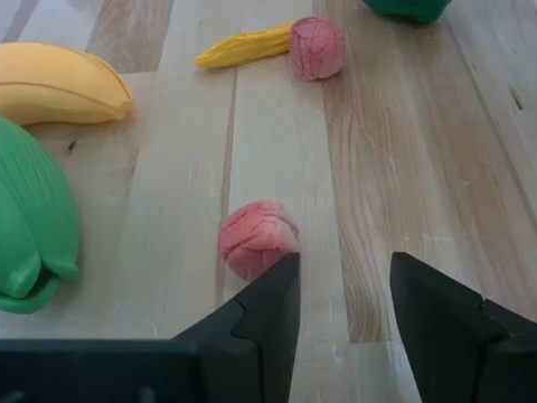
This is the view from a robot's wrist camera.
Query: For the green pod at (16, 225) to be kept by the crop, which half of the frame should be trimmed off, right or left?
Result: right
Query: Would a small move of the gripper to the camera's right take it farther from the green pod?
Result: yes
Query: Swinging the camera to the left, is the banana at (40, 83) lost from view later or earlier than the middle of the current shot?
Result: later
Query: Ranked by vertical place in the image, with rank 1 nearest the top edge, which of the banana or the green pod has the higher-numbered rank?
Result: the green pod
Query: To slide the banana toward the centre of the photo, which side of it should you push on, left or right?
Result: left
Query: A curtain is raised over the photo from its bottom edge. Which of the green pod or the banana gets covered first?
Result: the green pod
